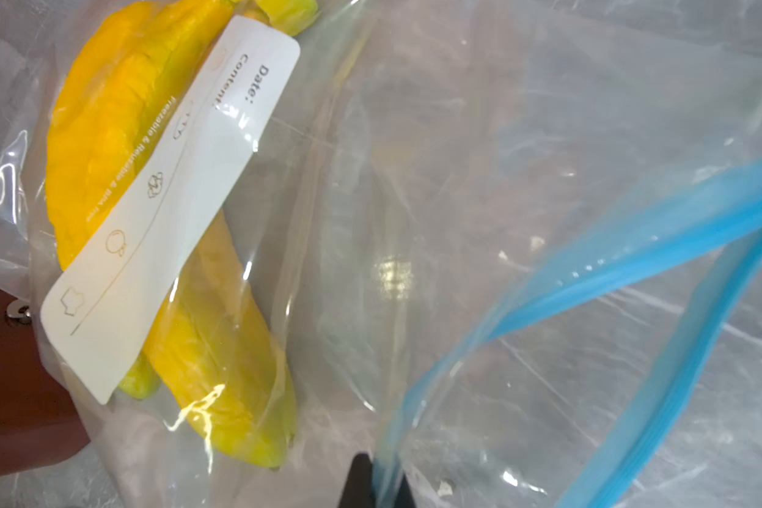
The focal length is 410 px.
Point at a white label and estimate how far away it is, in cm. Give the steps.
Position in the image: (103, 301)
Edge pixels: (69, 365), (265, 25)
Apparent size = √((265 - 69)² + (365 - 25)²) = 392 px
Actual size ≈ 15.0 cm
Depth = focal length · actual size / apparent size = 410 · 15.0 / 392 = 15.7 cm
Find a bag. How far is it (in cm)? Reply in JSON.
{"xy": [507, 161], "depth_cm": 16.8}
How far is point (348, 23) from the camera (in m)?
0.207
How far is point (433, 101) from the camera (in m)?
0.184
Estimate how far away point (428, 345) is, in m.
0.178
